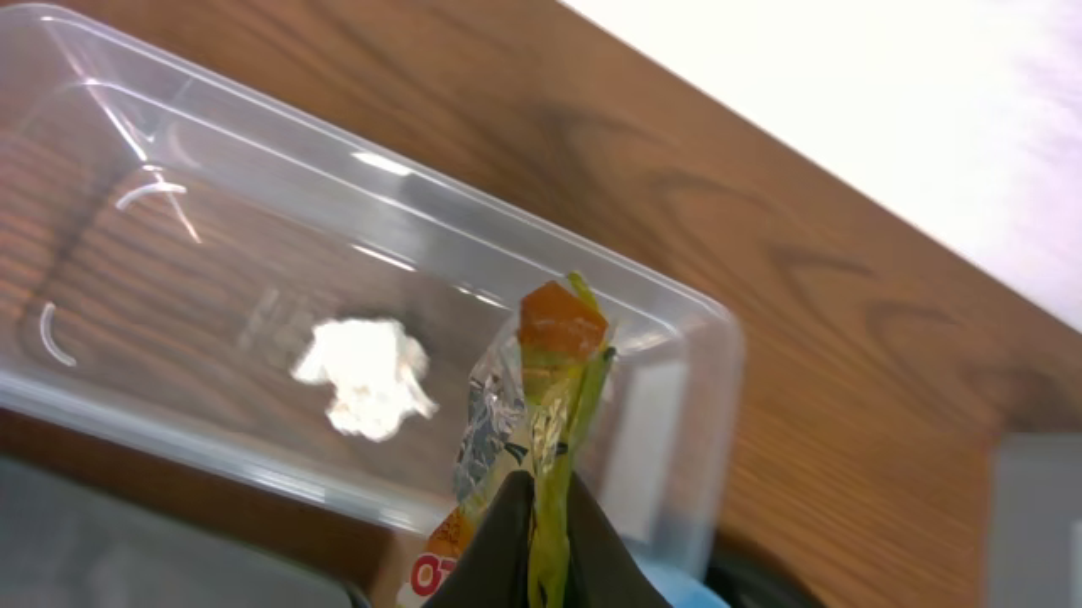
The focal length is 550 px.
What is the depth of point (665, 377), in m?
0.292
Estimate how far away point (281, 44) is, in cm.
32.7
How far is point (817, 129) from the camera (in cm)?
41.1
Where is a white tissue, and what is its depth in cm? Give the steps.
Pixel: (362, 357)
Edge pixels: (324, 321), (404, 417)
Apparent size = sqrt((404 - 324)^2 + (417 - 321)^2) = 125 px
Actual size: about 5.9 cm
Depth = focal length * actual size / apparent size = 550 * 5.9 / 125 = 26.0 cm
